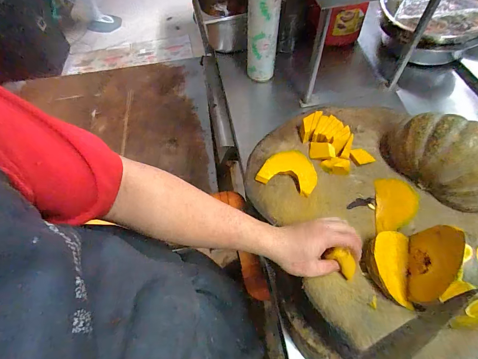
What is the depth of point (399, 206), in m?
0.454
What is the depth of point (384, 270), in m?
0.395
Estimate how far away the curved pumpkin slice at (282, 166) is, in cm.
51.0
